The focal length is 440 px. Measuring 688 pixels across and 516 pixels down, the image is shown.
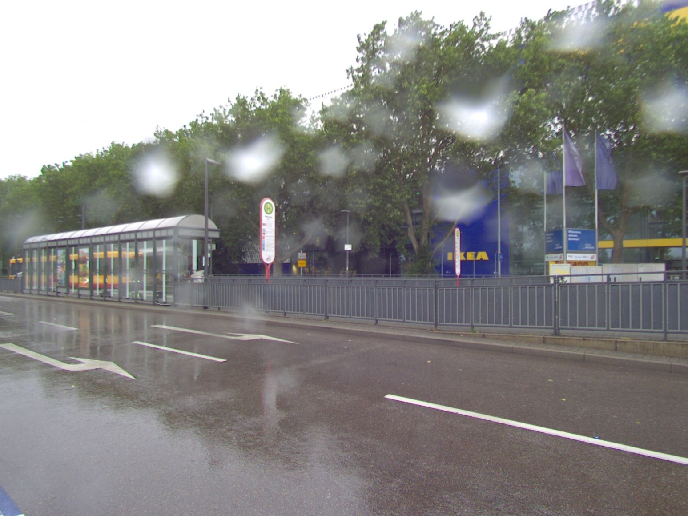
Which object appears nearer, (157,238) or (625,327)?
(625,327)

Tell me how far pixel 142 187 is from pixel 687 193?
54.0m

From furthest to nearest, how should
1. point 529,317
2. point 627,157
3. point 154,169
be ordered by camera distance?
1. point 154,169
2. point 627,157
3. point 529,317

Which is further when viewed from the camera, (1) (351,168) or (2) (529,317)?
(1) (351,168)

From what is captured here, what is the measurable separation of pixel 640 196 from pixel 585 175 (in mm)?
4943

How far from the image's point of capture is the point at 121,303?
56.5 ft

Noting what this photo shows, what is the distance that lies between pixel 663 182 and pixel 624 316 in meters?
28.2

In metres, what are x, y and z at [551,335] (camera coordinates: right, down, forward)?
(3.34, 1.22, 7.25)

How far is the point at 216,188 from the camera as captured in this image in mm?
40623

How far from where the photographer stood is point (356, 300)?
9.79m

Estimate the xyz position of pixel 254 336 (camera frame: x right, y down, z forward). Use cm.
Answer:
(-243, 205, 1191)

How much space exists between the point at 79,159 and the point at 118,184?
11.4m

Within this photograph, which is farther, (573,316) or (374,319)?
(374,319)

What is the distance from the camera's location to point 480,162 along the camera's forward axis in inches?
1161

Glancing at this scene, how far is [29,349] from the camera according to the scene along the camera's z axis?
806 centimetres

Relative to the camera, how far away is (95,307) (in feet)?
55.2

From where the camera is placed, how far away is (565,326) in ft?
23.7

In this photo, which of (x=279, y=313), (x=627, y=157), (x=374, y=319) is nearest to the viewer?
(x=374, y=319)

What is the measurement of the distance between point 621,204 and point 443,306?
120 feet

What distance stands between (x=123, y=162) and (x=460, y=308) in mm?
61186

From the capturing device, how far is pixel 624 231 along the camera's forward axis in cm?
3349

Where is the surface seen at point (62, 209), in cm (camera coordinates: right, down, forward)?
(-3937, -658, 6084)

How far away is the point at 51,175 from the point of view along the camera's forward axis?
5867cm
